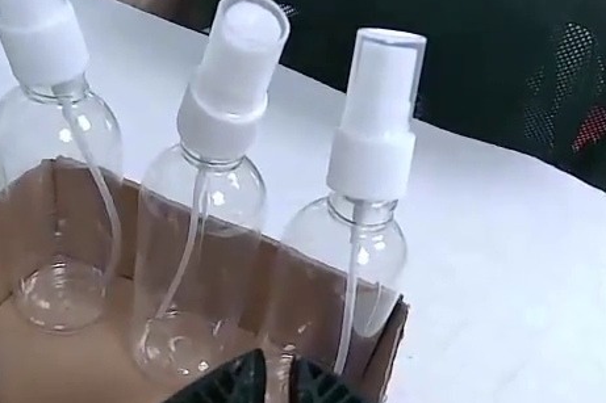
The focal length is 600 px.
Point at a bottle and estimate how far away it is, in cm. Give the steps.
Pixel: (204, 193)
Endpoints: (147, 176), (264, 192)
Size in the image = sqrt((264 - 147)^2 + (192 - 176)^2) = 118 px
Real size: about 3.7 cm
Distance = focal length * real size / size in the image = 600 * 3.7 / 118 = 18.8 cm
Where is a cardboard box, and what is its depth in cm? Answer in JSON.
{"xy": [75, 389], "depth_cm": 23.1}
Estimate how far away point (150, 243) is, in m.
0.20
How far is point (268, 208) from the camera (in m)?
0.34
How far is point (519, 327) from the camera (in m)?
0.31
